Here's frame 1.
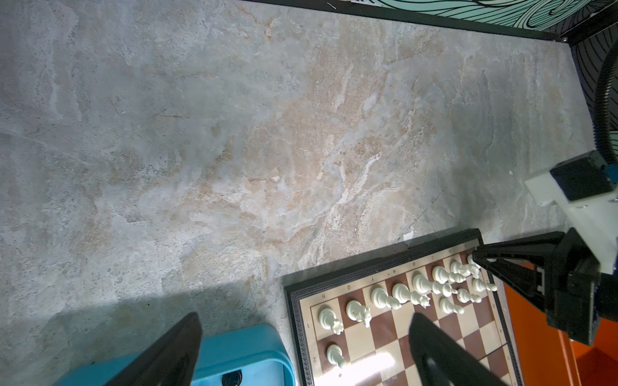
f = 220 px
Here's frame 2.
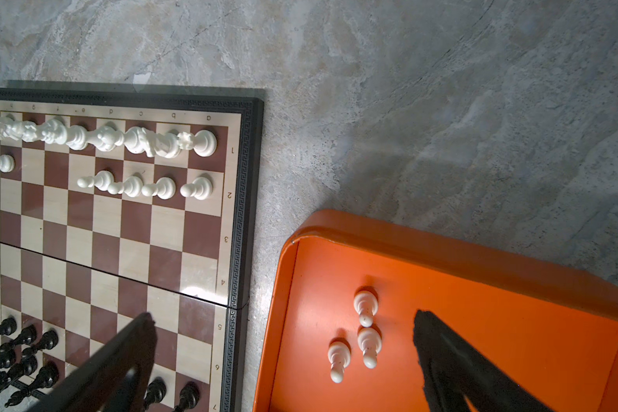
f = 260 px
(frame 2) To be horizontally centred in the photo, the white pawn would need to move right.
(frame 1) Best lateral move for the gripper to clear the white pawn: left.
